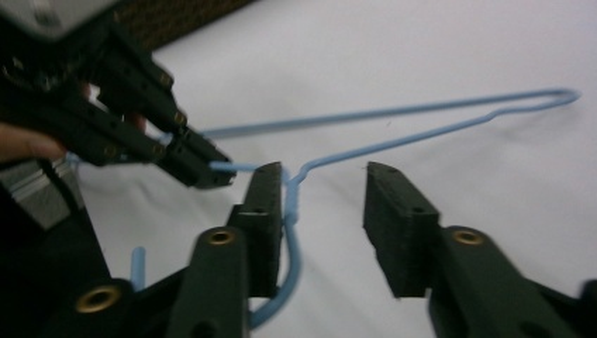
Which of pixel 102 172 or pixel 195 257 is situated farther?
pixel 102 172

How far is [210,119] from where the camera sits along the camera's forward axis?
0.27 metres

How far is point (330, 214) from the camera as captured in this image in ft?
0.63

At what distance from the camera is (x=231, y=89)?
0.29 meters

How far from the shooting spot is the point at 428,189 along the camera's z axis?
19.3cm

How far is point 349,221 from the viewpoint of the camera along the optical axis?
0.19 metres

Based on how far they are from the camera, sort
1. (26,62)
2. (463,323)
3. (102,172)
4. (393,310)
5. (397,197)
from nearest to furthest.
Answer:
(463,323) → (397,197) → (26,62) → (393,310) → (102,172)

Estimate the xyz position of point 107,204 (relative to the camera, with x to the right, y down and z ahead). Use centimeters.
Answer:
(-14.0, 2.6, 22.4)

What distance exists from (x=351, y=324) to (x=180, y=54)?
318 millimetres

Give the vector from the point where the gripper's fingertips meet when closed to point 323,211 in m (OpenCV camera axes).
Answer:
(0.007, 0.019, 0.082)

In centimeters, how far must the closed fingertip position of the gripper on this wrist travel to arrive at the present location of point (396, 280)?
4.2

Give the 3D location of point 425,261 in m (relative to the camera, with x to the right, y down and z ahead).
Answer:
(0.032, 0.023, 0.075)

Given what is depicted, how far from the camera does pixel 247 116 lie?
0.854 ft

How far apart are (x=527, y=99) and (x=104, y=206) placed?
32.3 cm

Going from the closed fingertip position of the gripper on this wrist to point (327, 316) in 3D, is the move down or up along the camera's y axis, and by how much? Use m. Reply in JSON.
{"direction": "down", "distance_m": 0.067}

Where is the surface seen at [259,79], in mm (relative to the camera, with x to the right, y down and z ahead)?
(-35, -85, 289)

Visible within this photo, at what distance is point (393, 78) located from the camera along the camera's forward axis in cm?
26.2

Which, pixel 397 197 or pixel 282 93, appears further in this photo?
pixel 282 93

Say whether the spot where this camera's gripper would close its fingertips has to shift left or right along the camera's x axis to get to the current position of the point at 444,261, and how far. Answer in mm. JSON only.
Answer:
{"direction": "right", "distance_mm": 23}

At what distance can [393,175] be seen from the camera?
0.305ft

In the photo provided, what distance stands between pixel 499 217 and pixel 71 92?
229 millimetres

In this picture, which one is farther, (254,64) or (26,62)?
(254,64)

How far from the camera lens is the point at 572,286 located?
0.489 feet

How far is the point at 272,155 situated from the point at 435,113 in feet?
0.42

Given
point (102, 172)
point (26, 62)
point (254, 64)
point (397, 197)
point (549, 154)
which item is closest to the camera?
point (397, 197)

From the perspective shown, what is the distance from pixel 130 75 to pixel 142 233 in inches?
4.16

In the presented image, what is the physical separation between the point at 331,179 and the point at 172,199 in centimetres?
11.4
